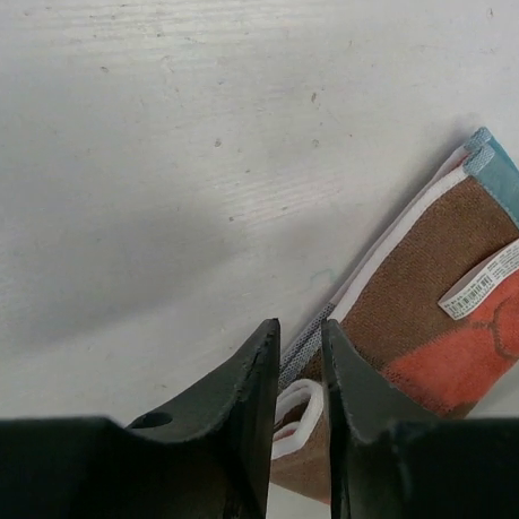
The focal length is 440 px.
the teal hem at 489,165 L-R distance from jaws: Right by 83 millimetres
the small white label at 468,293 along-axis offset from the fingertips: 53 millimetres
the small white label at 468,293 side relative to gripper (left/right): Right
the teal hem at 489,165 depth along approach from the jaw tips: 81 millimetres
